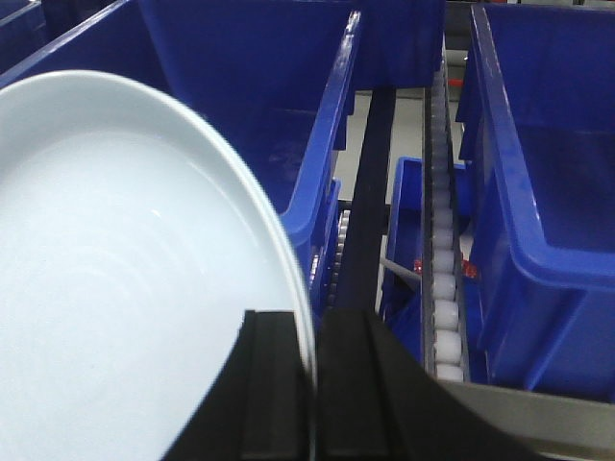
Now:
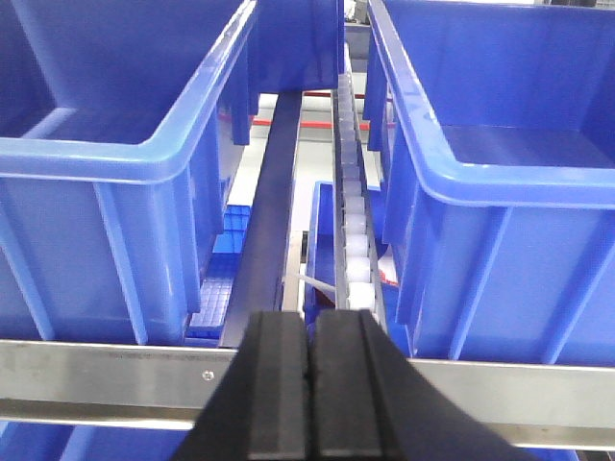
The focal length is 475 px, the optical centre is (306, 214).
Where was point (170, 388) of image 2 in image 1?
hidden
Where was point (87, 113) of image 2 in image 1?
[202, 110]
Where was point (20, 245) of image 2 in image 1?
hidden
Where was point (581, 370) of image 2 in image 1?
out of view
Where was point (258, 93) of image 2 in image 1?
[354, 91]
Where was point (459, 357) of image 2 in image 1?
[534, 387]
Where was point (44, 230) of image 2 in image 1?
hidden
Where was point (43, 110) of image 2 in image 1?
hidden
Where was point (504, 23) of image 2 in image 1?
[612, 33]
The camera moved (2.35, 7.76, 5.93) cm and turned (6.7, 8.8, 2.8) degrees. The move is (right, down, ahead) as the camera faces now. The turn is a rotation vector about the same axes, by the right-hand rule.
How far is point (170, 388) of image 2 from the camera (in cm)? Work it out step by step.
Same point in image 1: hidden, so can't triangulate
Depth ~ 34.7 cm
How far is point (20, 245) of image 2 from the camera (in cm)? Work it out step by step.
Same point in image 1: hidden, so can't triangulate
Depth ~ 29.7 cm
